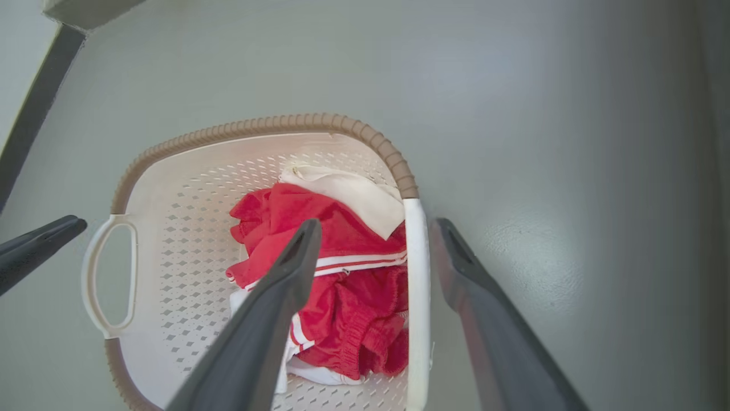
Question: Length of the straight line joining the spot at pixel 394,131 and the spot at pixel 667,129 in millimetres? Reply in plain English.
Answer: The direct distance between the spot at pixel 394,131 and the spot at pixel 667,129 works out to 203 mm.

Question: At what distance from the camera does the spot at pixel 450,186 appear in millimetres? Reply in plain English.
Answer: The spot at pixel 450,186 sits 252 mm from the camera.

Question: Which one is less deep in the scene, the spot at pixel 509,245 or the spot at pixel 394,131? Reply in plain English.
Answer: Of the two, the spot at pixel 509,245 and the spot at pixel 394,131, the one nearest the camera is the spot at pixel 509,245.

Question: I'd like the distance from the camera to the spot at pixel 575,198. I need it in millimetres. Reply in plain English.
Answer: The camera's distance to the spot at pixel 575,198 comes out to 218 mm.

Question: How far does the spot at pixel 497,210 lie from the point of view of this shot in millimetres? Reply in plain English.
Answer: Seen from the camera, the spot at pixel 497,210 lies at a depth of 238 mm.

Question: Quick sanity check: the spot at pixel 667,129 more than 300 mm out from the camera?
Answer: No

